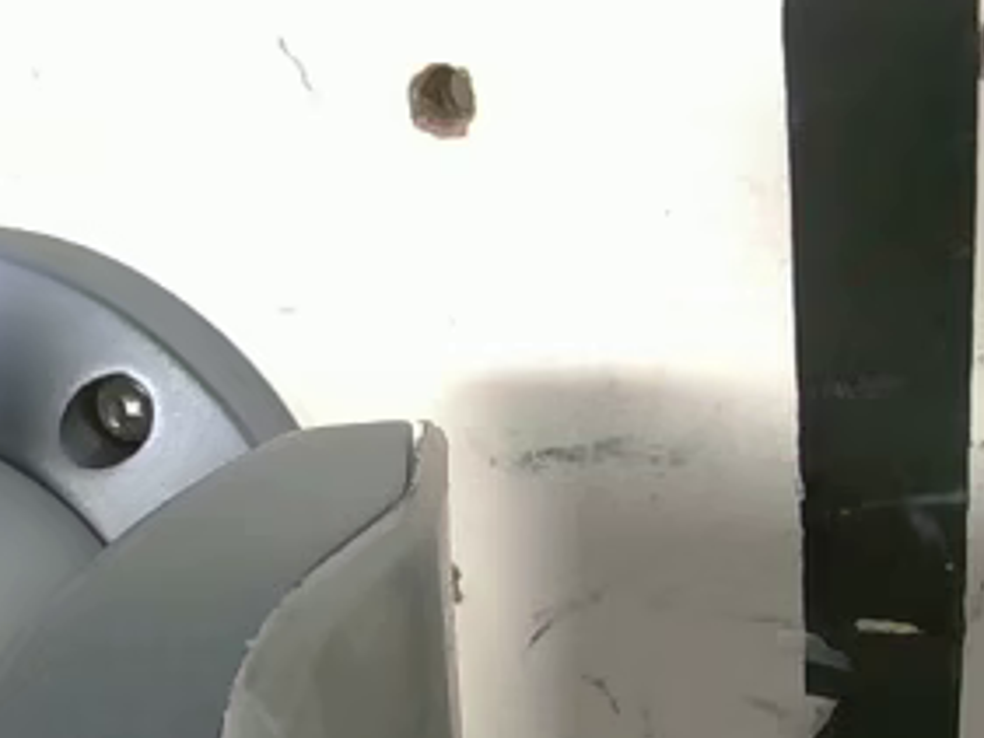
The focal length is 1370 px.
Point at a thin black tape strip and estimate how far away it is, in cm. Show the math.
Position in the image: (880, 33)
Edge pixels: (804, 478), (965, 483)
Span in pixels = sqrt((965 - 804)^2 + (483 - 478)^2) = 161 px
Actual span ≈ 1.9 cm
Depth = focal length * actual span / span in pixels = 1370 * 1.9 / 161 = 16.2 cm
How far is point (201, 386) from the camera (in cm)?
18.7
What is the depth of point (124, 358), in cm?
18.6
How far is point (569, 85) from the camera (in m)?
0.162
